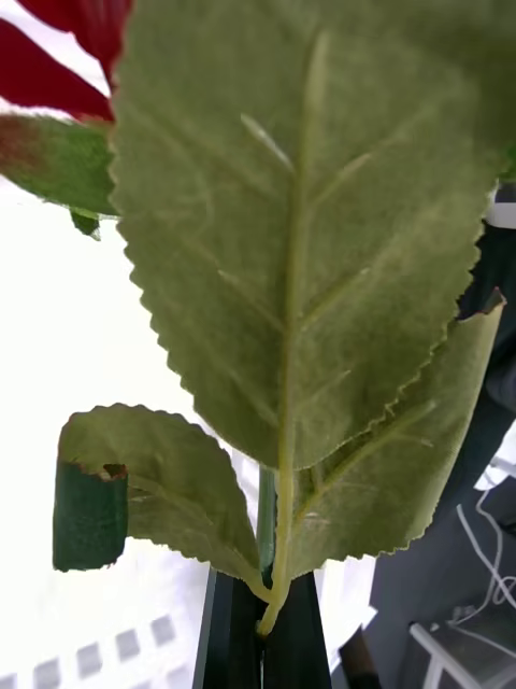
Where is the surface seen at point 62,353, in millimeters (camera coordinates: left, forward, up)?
(106, 237, -4)

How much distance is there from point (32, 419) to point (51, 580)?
0.12m

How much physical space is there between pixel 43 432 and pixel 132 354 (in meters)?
0.07

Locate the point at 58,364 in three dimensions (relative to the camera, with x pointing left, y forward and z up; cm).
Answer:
(10.9, 23.7, -1.0)

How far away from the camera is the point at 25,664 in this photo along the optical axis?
0.878ft

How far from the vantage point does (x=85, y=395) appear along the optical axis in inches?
9.83

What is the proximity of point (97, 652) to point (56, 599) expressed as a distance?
48 millimetres

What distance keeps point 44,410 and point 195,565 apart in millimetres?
177

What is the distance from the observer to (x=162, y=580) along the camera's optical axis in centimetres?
31.6

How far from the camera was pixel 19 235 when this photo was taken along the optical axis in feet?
0.69

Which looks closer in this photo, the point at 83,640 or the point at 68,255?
the point at 68,255

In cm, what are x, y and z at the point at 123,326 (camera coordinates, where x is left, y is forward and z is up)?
(7.7, 25.1, 1.1)

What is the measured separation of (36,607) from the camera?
0.886 ft

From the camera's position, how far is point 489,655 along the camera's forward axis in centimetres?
211.9

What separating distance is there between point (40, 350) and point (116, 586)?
0.596 ft

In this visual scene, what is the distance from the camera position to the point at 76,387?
246 millimetres

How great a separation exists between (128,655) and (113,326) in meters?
0.23

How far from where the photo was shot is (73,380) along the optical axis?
244 millimetres

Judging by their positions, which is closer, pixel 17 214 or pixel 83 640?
pixel 17 214

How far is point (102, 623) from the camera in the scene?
297 millimetres
